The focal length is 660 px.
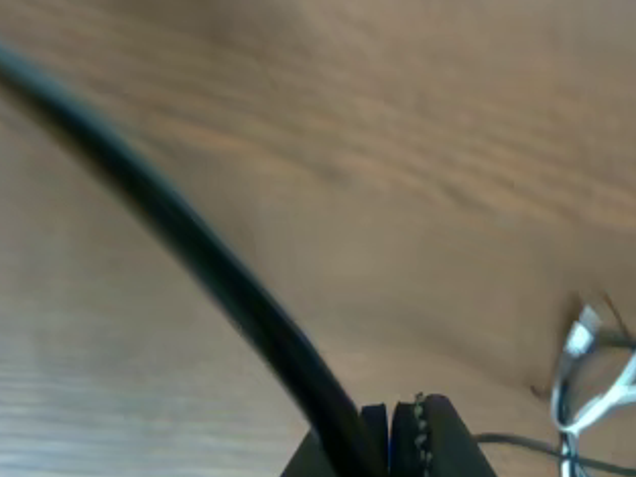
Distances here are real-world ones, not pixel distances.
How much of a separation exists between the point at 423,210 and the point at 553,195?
0.101 metres

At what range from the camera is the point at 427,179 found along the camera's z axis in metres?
0.405

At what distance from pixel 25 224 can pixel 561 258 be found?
1.049ft

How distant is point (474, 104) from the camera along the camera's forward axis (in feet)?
1.385

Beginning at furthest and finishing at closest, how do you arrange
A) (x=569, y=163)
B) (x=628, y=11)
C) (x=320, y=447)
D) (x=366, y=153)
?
(x=628, y=11), (x=569, y=163), (x=366, y=153), (x=320, y=447)

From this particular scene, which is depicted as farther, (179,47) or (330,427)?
(179,47)

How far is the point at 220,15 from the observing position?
37.3 centimetres

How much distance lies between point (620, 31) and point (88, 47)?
375mm

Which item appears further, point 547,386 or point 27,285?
point 547,386

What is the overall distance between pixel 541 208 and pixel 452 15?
0.142m

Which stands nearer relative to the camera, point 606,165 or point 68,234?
point 68,234

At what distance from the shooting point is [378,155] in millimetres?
395

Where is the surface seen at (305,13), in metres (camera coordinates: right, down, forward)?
(-0.007, -0.135, 0.390)

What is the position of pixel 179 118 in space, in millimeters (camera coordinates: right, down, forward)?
(-73, -65, 360)

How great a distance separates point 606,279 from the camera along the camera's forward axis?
1.448ft

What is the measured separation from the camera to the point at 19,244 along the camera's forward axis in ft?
1.082

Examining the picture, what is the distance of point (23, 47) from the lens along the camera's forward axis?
0.339 meters

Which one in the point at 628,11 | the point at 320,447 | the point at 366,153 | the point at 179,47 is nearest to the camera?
the point at 320,447

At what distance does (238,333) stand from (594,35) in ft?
1.107

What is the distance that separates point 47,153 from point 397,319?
206 mm

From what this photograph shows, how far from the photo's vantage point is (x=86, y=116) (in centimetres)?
34.5

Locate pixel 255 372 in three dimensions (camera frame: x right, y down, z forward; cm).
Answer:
(-3.2, 7.0, 35.8)

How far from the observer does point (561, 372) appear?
42.0cm
